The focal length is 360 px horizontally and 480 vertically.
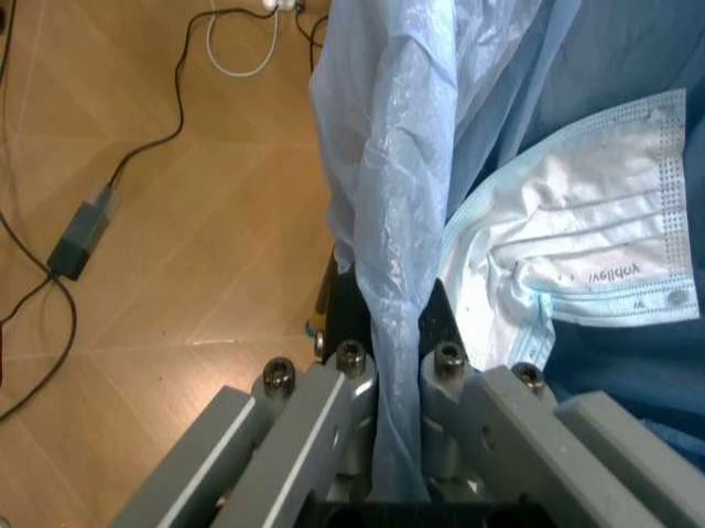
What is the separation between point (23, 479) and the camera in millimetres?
659

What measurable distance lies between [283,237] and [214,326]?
22.8cm

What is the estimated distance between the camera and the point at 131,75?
0.93 m

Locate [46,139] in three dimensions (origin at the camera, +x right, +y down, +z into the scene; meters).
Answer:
(-0.727, -0.223, 0.839)

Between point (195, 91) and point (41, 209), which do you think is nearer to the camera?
point (41, 209)

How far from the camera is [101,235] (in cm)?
80.5

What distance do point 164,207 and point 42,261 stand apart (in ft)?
0.85

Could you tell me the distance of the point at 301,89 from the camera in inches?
40.17

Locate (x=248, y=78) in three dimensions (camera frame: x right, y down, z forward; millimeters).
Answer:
(-290, -390, 994)

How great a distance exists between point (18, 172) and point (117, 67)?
0.30 m

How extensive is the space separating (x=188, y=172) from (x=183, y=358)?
34.8 centimetres

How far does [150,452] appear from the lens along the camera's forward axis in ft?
2.33

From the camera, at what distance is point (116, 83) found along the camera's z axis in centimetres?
91.2

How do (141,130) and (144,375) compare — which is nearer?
(144,375)

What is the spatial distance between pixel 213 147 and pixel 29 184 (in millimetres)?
404

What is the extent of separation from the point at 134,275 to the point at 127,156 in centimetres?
23.5

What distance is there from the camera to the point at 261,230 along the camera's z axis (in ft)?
2.90

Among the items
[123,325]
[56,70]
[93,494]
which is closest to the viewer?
[93,494]

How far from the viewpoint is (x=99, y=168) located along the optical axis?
844mm

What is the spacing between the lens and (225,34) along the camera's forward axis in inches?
40.05

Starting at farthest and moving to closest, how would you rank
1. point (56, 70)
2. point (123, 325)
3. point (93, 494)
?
1. point (56, 70)
2. point (123, 325)
3. point (93, 494)

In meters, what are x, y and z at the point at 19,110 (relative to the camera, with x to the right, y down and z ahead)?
(-0.797, -0.276, 0.846)
